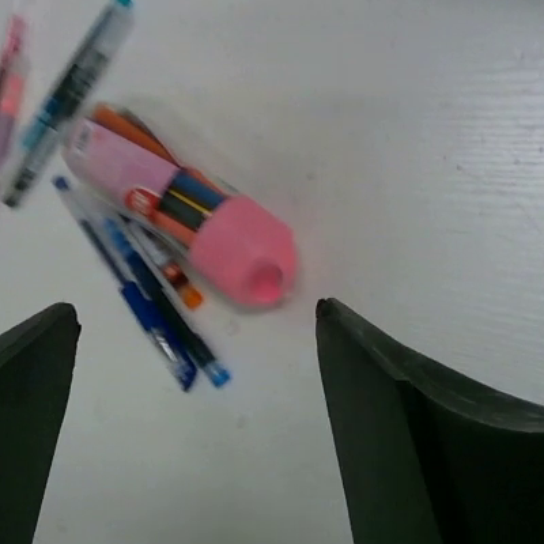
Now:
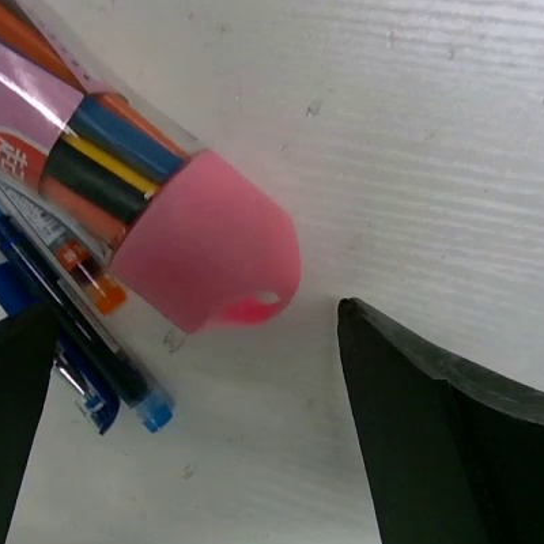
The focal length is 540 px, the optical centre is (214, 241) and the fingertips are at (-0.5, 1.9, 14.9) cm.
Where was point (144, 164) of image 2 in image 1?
[205, 200]
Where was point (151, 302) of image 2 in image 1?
[208, 281]
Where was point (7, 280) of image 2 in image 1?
[135, 291]
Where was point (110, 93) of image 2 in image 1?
[192, 168]
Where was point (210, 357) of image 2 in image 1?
[254, 336]
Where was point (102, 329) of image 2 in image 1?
[187, 319]
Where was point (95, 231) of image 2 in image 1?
[181, 239]
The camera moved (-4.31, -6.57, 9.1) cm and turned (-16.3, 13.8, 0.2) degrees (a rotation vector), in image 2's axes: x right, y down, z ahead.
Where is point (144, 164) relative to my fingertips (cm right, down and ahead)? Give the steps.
In image 1: (205, 200)
Lens distortion: small
Without the rotation = (205, 200) rotated by (16.3, -13.8, -0.2) degrees = (65, 33)
Parallax in y = 33 - 164 = -131 px
Pixels from centre = 33 - 241 = -208 px
Depth = (focal length * move down - pixels from centre * move ahead) / parallax = (540 * (-6.57) - (-208) * 9.1) / (-131) = (-3547.8 - (-1892.8)) / (-131) = -1655 / (-131) = 12.6 cm
Right of the camera = (x - centre x) * depth / focal length = (144 - 214) * 12.6 / 540 = -1.6 cm
Down from the camera = (y - centre y) * depth / focal length = (164 - 241) * 12.6 / 540 = -1.8 cm
Offset = (right, down, depth) - fingertips = (-1.6, -1.8, 12.6) - (-0.5, 1.9, 14.9) = (-1.1, -3.7, -2.3) cm
Between the fingers? no
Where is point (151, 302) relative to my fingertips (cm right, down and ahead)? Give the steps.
In image 1: (208, 281)
Lens distortion: small
Without the rotation = (208, 281) rotated by (16.3, -13.8, -0.2) degrees = (72, 124)
Parallax in y = 124 - 302 = -178 px
Pixels from centre = 124 - 241 = -117 px
Depth = (focal length * move down - pixels from centre * move ahead) / parallax = (540 * (-6.57) - (-117) * 9.1) / (-178) = (-3547.8 - (-1064.7)) / (-178) = -2483.1 / (-178) = 13.9 cm
Right of the camera = (x - centre x) * depth / focal length = (151 - 214) * 13.9 / 540 = -1.6 cm
Down from the camera = (y - centre y) * depth / focal length = (302 - 241) * 13.9 / 540 = 1.6 cm
Offset = (right, down, depth) - fingertips = (-1.6, 1.6, 13.9) - (-0.5, 1.9, 14.9) = (-1.1, -0.3, -1.0) cm
Between the fingers? yes
